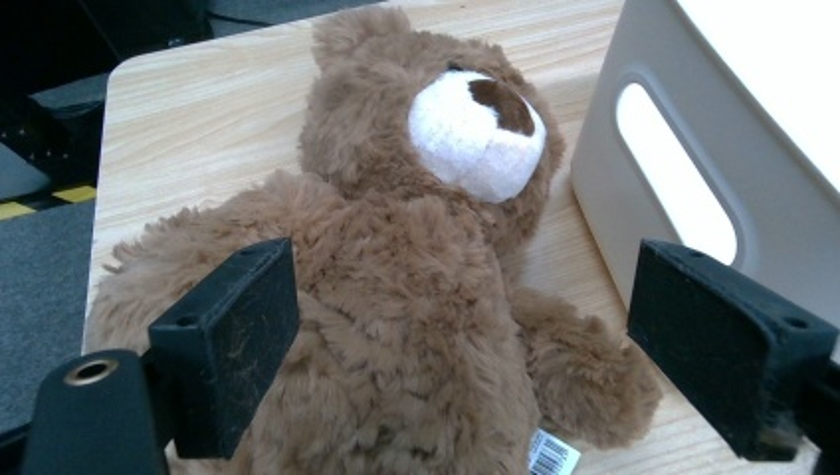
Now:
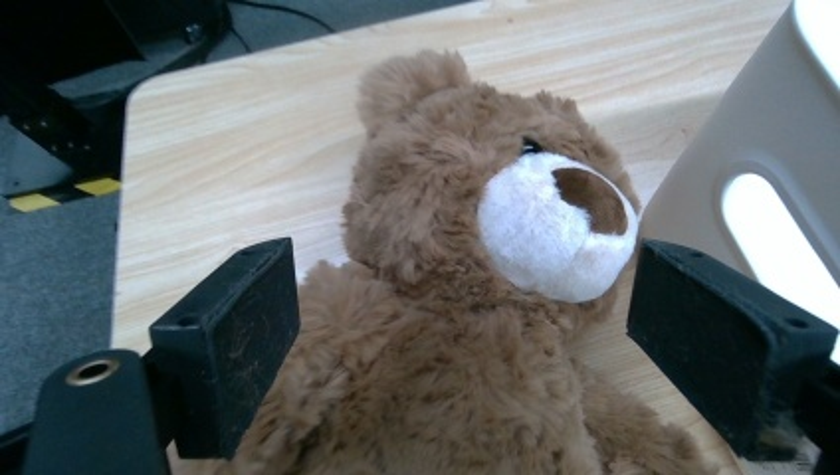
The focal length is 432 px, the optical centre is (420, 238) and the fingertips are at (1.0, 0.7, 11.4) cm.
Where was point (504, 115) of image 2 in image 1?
[433, 47]
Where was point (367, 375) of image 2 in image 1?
[313, 247]
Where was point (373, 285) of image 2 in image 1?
[322, 186]
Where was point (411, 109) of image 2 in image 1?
[356, 47]
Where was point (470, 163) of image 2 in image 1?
[403, 81]
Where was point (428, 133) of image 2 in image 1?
[368, 60]
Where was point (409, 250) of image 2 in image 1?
[351, 154]
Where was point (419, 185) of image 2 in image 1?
[359, 100]
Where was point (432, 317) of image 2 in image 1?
[369, 205]
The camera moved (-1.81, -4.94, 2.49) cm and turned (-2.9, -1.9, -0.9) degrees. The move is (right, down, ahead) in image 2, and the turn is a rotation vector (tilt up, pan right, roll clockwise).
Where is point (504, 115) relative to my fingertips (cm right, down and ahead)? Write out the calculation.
Match in image 1: (433, 47)
Lens distortion: small
Corrected for the turn = (433, 47) rotated by (2.9, 1.9, 0.9) degrees = (451, 20)
Shift in y = 20 - 115 = -95 px
Pixels from centre = 20 - 238 = -218 px
Depth = (focal length · move down - pixels from centre · move ahead) / shift = (432 · (-4.94) - (-218) · 2.49) / (-95) = (-2134.08 - (-542.82)) / (-95) = -1591.26 / (-95) = 16.8 cm
Right of the camera = (x - centre x) · depth / focal length = (504 - 420) · 16.8 / 432 = 3.3 cm
Down from the camera = (y - centre y) · depth / focal length = (115 - 238) · 16.8 / 432 = -4.8 cm
From the fingertips = (right, down, depth) - fingertips = (3.3, -4.8, 16.8) - (1.0, 0.7, 11.4) = (2.3, -5.5, 5.4) cm
Between the fingers? no
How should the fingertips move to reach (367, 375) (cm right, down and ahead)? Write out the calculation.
Match in image 1: (313, 247)
Lens distortion: small
Corrected for the turn = (313, 247) rotated by (2.9, 1.9, 0.9) degrees = (328, 224)
Shift in y = 224 - 375 = -151 px
Pixels from centre = 224 - 238 = -14 px
Depth = (focal length · move down - pixels from centre · move ahead) / shift = (432 · (-4.94) - (-14) · 2.49) / (-151) = (-2134.08 - (-34.86)) / (-151) = -2099.22 / (-151) = 13.9 cm
Right of the camera = (x - centre x) · depth / focal length = (367 - 420) · 13.9 / 432 = -1.7 cm
Down from the camera = (y - centre y) · depth / focal length = (375 - 238) · 13.9 / 432 = 4.4 cm
From the fingertips = (right, down, depth) - fingertips = (-1.7, 4.4, 13.9) - (1.0, 0.7, 11.4) = (-2.7, 3.7, 2.5) cm
Between the fingers? no
